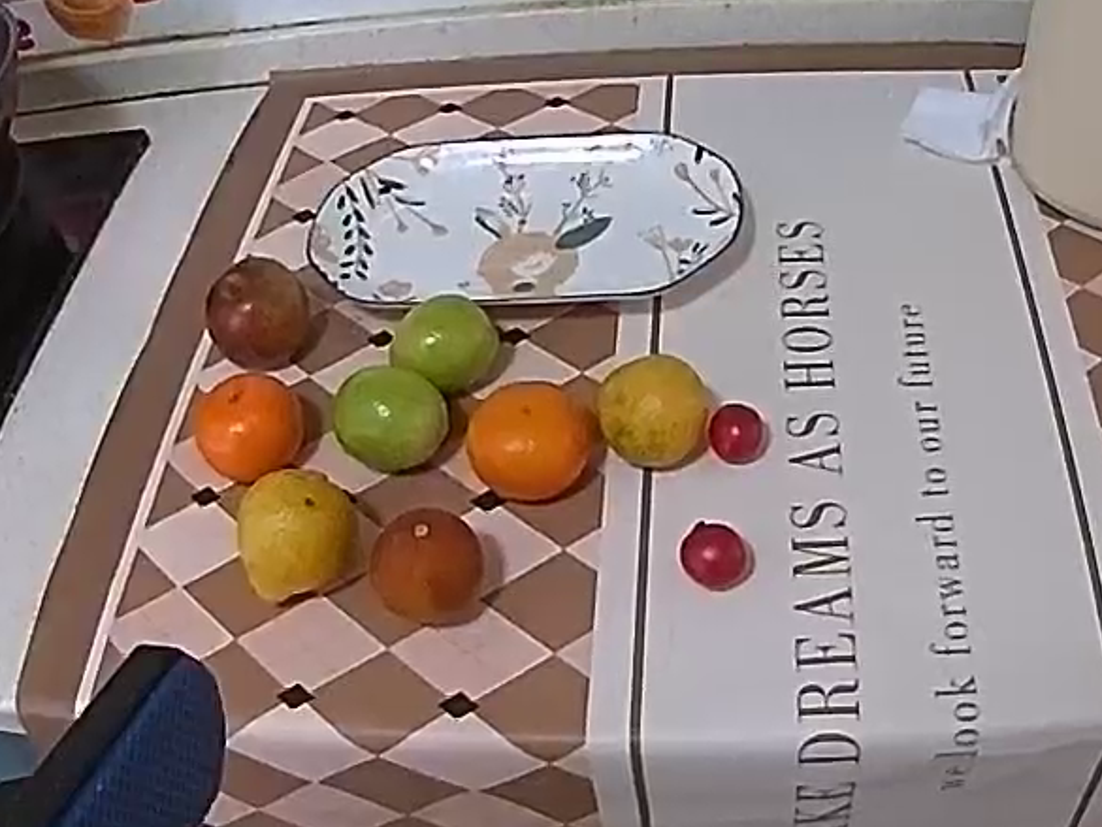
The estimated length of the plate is 29.0 centimeters.
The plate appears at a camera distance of 76.7 centimeters.
